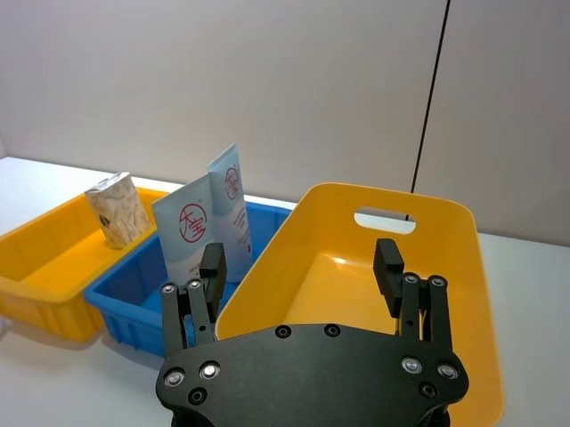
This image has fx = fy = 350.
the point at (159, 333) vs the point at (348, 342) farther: The point at (159, 333)
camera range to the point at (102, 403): 33 centimeters
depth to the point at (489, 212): 60 centimeters
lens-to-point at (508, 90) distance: 50 centimeters
